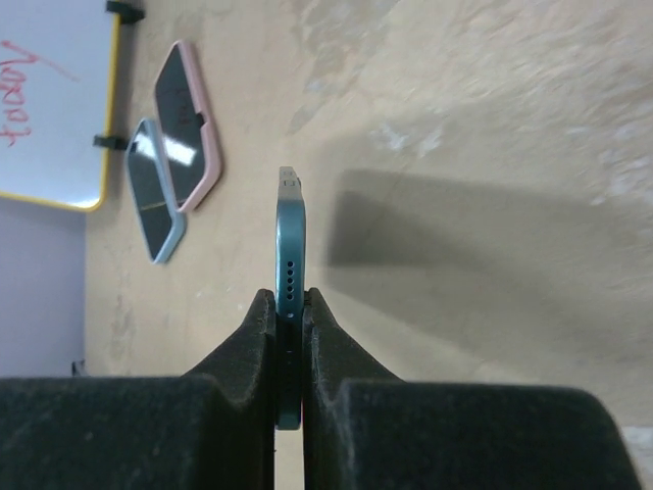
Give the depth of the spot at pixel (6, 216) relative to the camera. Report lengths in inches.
25.6 in
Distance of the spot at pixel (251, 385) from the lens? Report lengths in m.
0.072 m
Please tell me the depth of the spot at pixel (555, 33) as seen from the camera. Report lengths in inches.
6.9 in
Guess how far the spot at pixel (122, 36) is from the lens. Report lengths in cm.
52.4 cm
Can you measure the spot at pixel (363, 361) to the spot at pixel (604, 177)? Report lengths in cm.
13.0 cm
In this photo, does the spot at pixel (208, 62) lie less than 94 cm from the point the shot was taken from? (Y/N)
Y
